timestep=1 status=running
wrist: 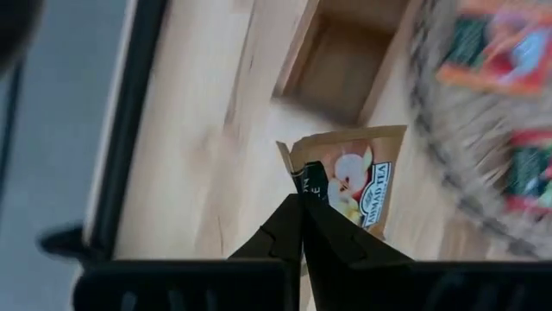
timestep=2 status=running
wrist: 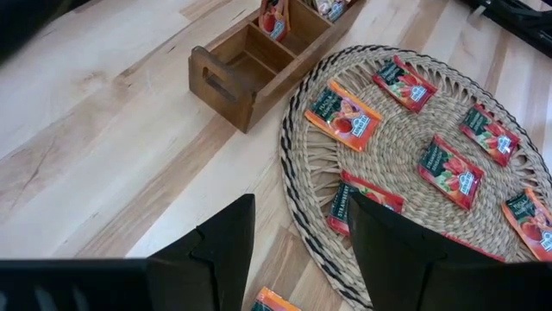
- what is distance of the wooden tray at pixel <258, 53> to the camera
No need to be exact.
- about 31 cm
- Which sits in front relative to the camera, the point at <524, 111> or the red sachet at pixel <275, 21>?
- the red sachet at pixel <275, 21>
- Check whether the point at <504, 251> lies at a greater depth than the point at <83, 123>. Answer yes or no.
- yes
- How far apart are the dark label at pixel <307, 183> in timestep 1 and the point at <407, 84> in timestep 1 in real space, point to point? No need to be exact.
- about 19 cm
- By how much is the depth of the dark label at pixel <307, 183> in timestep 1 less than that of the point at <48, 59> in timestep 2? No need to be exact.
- 16 cm
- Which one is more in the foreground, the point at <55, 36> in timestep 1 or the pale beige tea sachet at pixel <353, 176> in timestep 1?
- the pale beige tea sachet at pixel <353, 176> in timestep 1
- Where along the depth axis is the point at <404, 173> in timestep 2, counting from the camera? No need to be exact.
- about 32 cm
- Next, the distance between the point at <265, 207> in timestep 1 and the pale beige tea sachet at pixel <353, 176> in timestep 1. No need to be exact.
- about 17 cm
